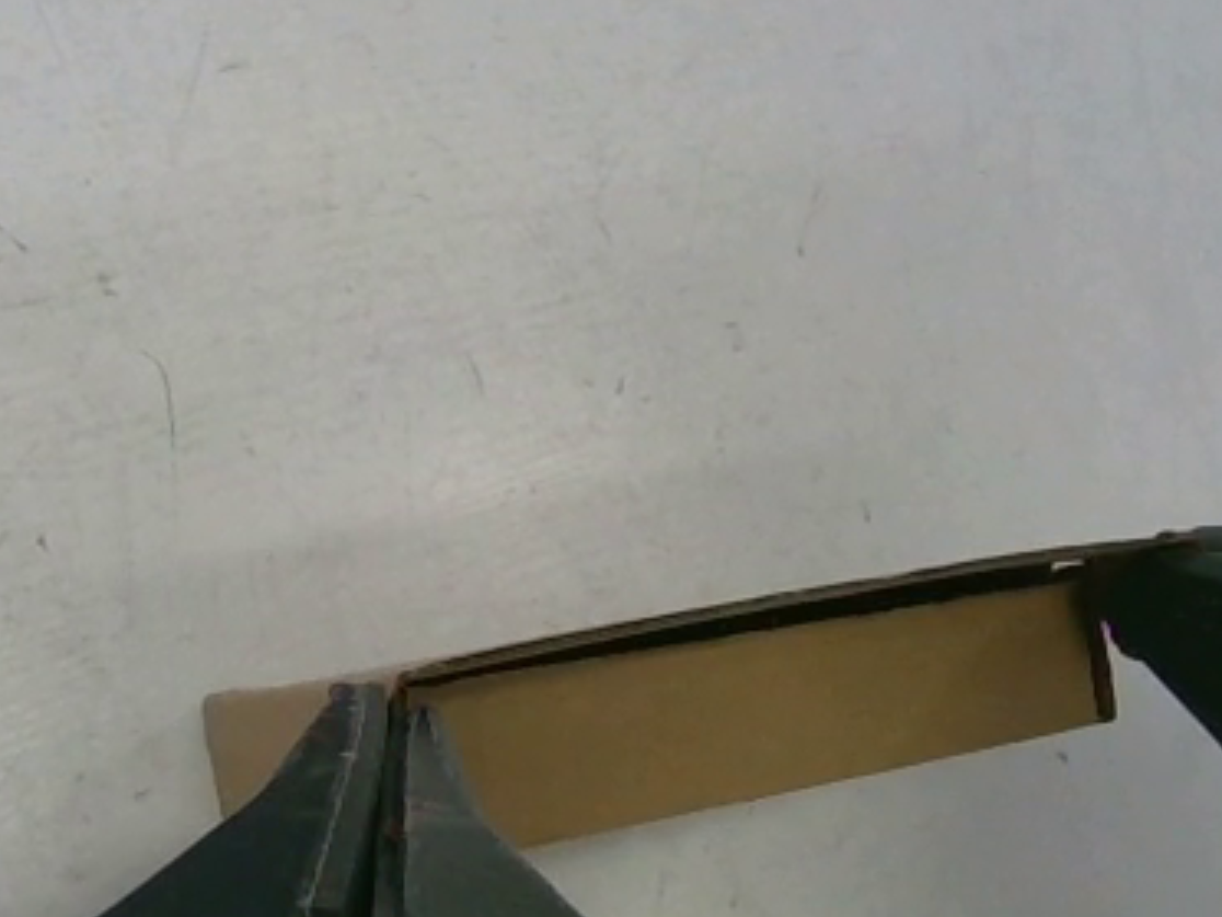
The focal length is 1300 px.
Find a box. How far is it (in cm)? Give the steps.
Location: (586, 731)
Opposite edges: (765, 600), (802, 788)
Size in the image = √((802 − 765)² + (788 − 600)²) = 192 px
True size ≈ 2.7 cm
Depth = focal length × true size / size in the image = 1300 × 2.7 / 192 = 18.3 cm
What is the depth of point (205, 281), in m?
0.26
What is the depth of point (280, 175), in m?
0.27
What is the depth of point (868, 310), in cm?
32.8
